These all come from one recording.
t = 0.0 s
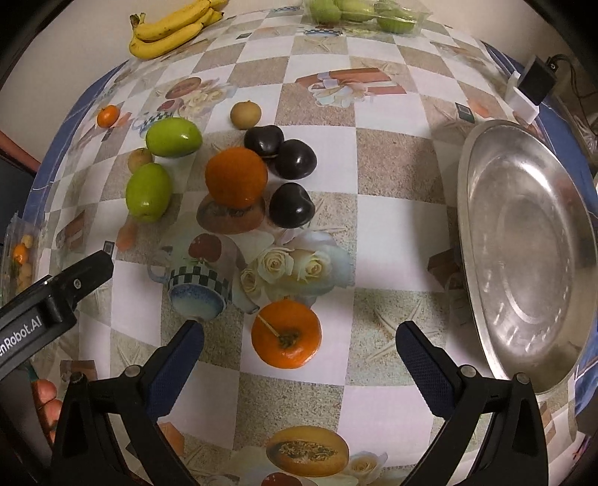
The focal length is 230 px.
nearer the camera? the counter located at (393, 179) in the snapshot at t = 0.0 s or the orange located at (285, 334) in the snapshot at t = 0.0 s The orange.
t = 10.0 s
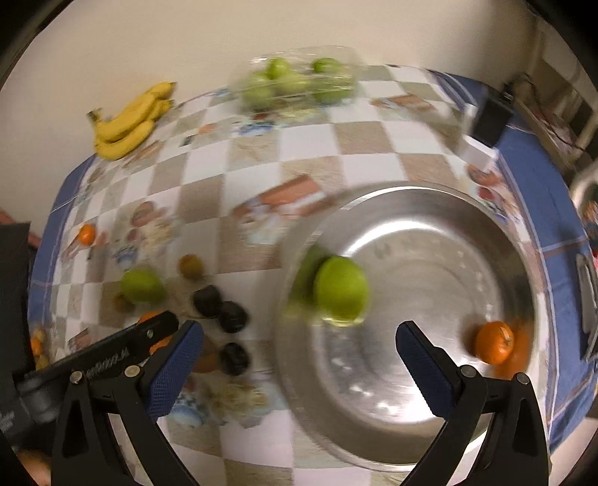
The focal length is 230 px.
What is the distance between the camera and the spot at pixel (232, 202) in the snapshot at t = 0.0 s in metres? 0.135 m.
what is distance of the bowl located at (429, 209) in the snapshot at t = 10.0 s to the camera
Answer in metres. 0.180 m.
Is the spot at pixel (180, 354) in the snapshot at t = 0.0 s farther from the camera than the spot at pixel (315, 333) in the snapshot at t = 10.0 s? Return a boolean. False
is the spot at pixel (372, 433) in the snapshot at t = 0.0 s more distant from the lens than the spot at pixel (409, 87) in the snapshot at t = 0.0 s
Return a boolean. False
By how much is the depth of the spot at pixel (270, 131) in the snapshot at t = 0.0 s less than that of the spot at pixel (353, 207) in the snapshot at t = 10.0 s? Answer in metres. 0.037 m.
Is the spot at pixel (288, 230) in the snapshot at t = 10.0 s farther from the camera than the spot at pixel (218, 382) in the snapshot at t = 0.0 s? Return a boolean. True
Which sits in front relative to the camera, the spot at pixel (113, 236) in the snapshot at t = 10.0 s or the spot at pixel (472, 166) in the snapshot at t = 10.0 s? The spot at pixel (472, 166) in the snapshot at t = 10.0 s.
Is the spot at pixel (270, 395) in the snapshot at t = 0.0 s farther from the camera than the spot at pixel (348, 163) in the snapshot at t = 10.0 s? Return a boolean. False
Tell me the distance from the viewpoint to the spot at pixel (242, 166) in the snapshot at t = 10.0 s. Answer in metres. 0.251 m.
